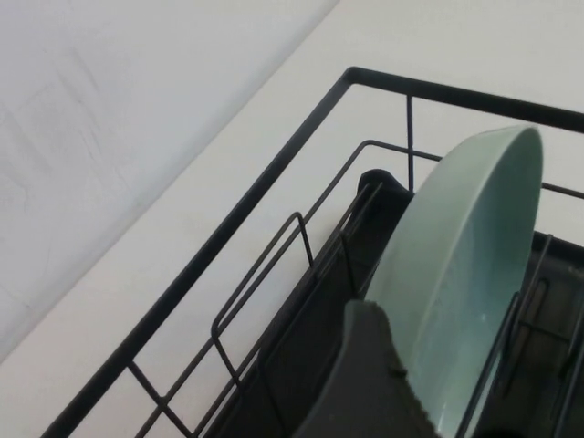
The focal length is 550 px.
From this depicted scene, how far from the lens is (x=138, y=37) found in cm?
44.3

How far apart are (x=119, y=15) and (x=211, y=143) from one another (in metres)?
0.168

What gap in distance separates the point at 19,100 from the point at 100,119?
0.068 meters

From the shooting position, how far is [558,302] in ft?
1.170

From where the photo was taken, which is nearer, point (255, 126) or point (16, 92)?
point (16, 92)

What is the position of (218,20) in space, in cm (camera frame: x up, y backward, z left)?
(18.6, -50.9, 6.9)

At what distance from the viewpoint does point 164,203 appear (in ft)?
1.725

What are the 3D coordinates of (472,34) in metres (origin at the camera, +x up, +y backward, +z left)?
(0.191, -0.561, -0.178)

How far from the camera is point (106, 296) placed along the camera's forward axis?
0.474 m

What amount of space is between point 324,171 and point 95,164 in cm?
19.4

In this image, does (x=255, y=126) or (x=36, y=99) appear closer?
(x=36, y=99)

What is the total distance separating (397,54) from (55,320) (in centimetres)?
41.7

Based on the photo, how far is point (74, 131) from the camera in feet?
1.385

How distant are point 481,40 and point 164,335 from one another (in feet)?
1.336

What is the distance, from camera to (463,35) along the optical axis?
0.564 m

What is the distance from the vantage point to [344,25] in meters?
0.647

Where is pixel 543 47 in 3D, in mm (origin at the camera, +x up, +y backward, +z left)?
(163, -515, -229)

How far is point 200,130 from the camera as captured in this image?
535 millimetres

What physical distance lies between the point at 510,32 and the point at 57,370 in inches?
19.98

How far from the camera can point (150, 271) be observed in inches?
18.83
